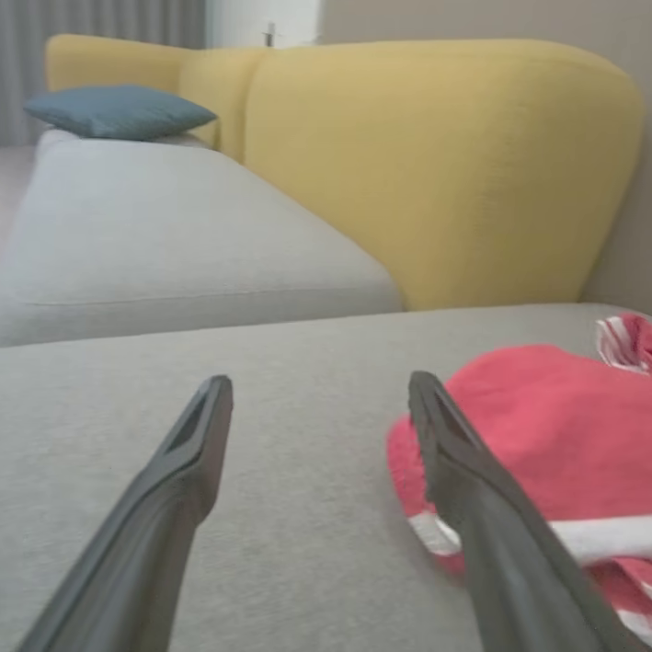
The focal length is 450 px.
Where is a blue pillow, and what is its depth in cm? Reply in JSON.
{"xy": [98, 111], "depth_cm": 135.6}
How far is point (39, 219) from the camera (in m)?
0.65
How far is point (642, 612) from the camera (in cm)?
18.0
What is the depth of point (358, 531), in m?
0.22
